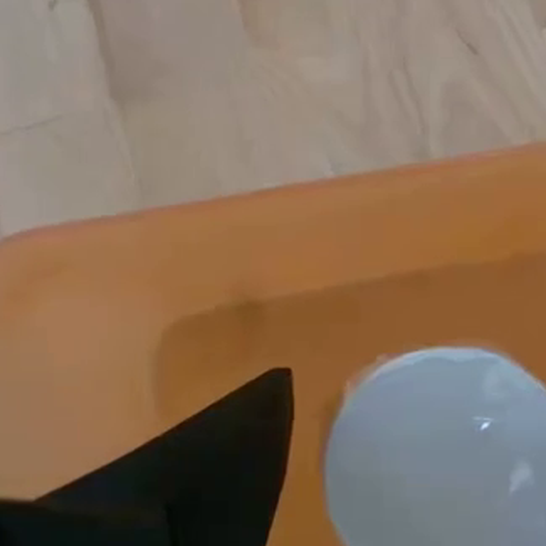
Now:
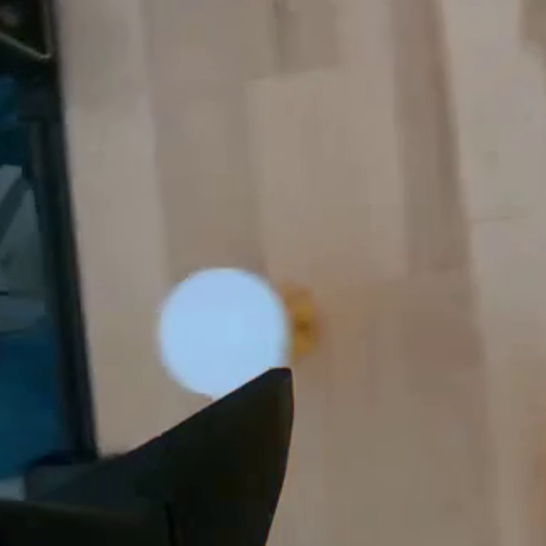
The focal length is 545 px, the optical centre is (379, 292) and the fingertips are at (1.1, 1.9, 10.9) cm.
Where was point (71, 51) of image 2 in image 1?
out of view
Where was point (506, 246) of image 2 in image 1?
[38, 160]
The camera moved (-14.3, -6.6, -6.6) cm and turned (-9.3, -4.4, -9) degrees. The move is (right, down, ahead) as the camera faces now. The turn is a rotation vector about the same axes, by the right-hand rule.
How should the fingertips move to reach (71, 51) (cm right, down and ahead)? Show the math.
In image 1: out of view, so can't triangulate
Estimated depth ≈ 26.3 cm
Right of the camera ≈ -15.1 cm
Down from the camera ≈ -11.8 cm
Offset = (right, down, depth) − fingertips = (-15.1, -11.8, 26.3) − (1.1, 1.9, 10.9) = (-16.2, -13.7, 15.4) cm
If I closed now, would that point be between the fingertips? no
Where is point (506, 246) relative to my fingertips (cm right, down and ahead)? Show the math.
In image 1: (38, 160)
Lens distortion: small
With the camera's turn undone = (38, 160) rotated by (9.3, 4.4, 9) degrees = (107, 19)
Parallax in x = 107 − 506 = -399 px
Pixels from centre = 107 − 379 = -272 px
Depth = (focal length × move right − pixels from centre × move ahead) ÷ parallax = (545 × (-14.3) − (-272) × (-6.6)) ÷ (-399) = (-7793.5 − 1795.2) ÷ (-399) = -9588.7 ÷ (-399) = 24.0 cm
Right of the camera = (x − centre x) × depth ÷ focal length = (506 − 379) × 24.0 ÷ 545 = 5.6 cm
Down from the camera = (y − centre y) × depth ÷ focal length = (246 − 292) × 24.0 ÷ 545 = -2.0 cm
Offset = (right, down, depth) − fingertips = (5.6, -2.0, 24.0) − (1.1, 1.9, 10.9) = (4.5, -3.9, 13.1) cm
If I closed now, would that point be between the fingertips? no
